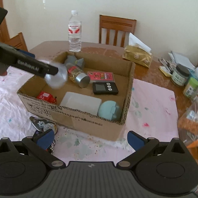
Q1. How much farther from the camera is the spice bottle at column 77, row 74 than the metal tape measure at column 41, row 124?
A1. ~6.7 cm

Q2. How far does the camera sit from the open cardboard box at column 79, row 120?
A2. ~20.6 cm

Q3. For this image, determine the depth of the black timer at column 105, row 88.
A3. ~31.5 cm

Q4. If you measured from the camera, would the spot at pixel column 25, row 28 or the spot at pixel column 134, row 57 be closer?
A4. The spot at pixel column 134, row 57

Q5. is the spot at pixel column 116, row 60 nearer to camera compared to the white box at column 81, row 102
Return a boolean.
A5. False

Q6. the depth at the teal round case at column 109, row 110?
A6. ~24.7 cm

